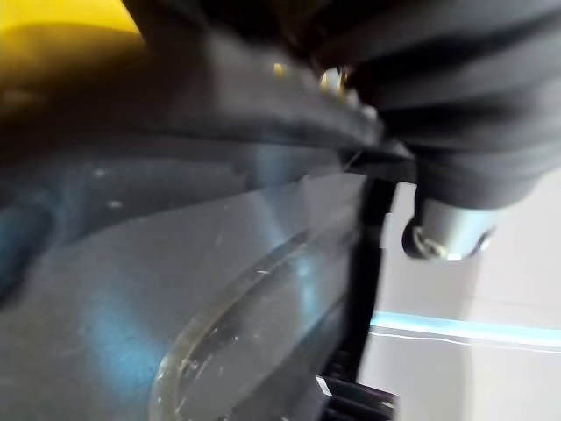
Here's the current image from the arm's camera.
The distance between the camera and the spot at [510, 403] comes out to 0.546 metres.
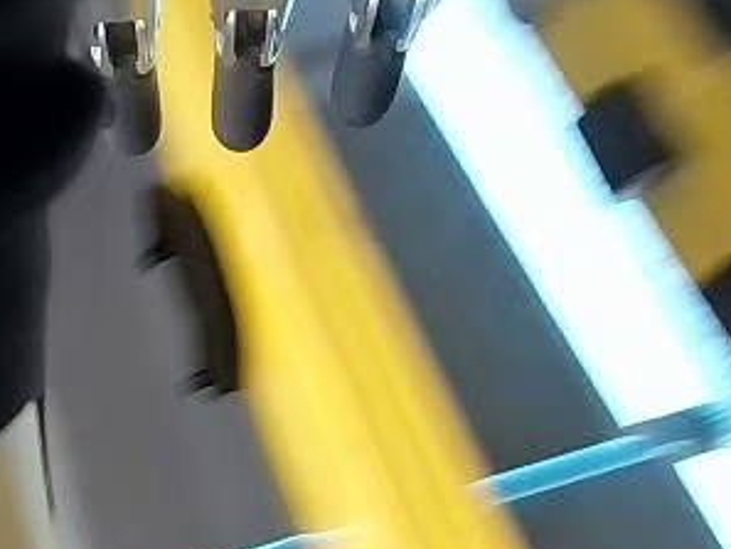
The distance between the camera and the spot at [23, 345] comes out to 0.073 metres.
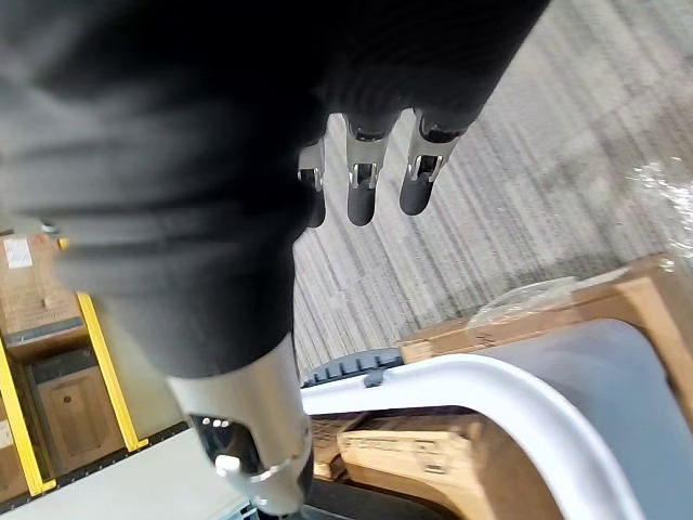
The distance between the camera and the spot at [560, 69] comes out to 0.455 metres.
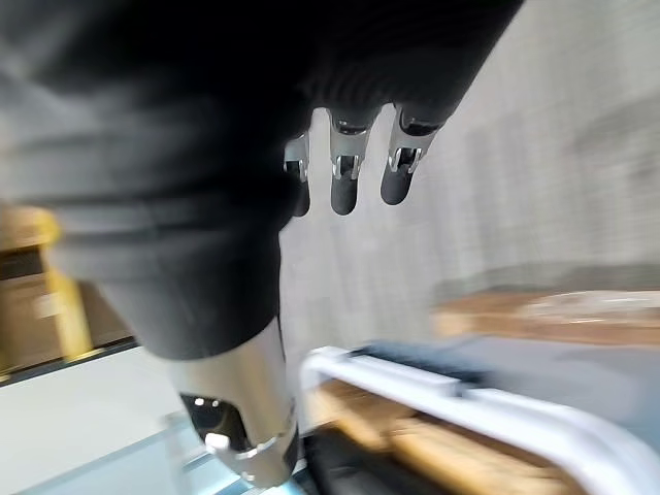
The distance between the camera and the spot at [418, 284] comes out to 0.828 metres.
